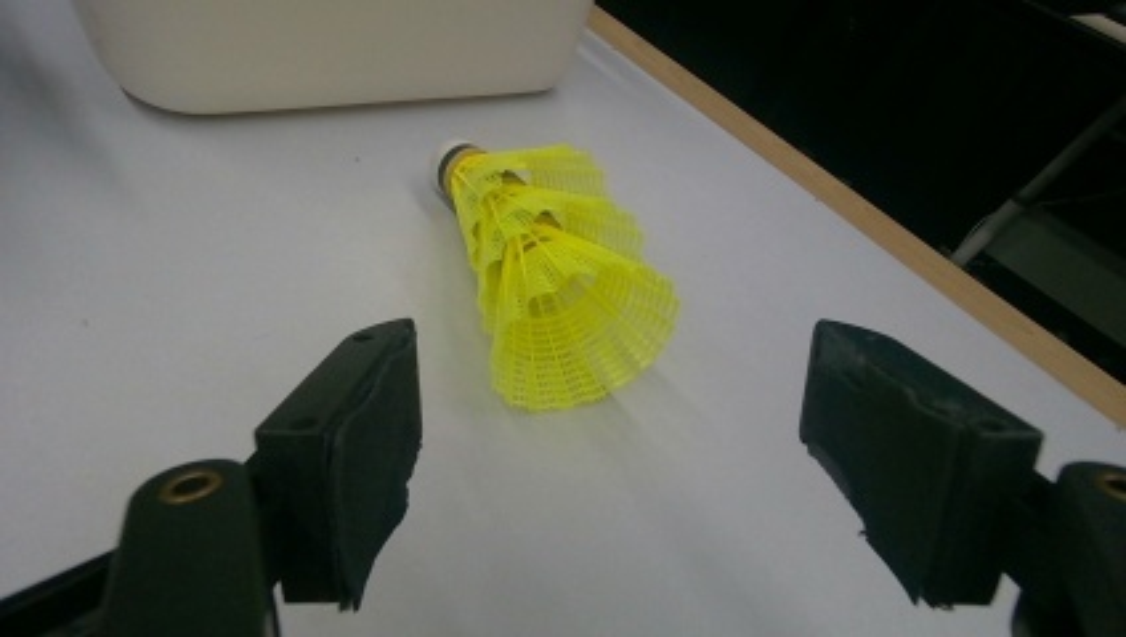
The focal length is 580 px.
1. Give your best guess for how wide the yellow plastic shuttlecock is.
about 59 mm
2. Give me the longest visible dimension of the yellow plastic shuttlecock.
about 96 mm
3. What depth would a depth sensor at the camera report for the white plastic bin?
about 234 mm
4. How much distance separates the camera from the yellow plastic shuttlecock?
about 215 mm
